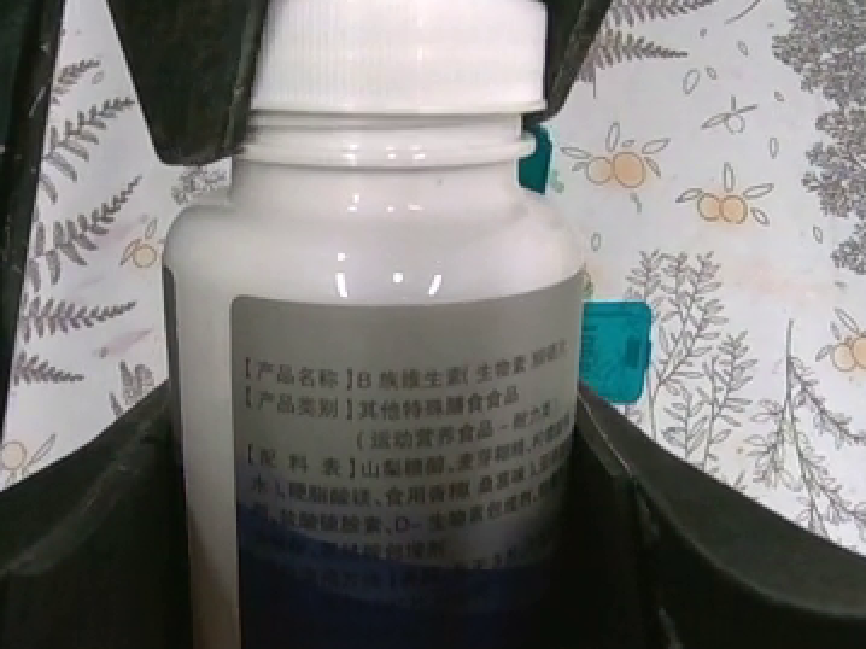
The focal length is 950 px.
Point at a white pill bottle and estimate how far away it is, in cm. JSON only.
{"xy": [382, 527], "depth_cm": 9.8}
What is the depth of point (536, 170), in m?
0.289
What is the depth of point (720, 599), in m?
0.067
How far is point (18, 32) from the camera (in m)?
0.332
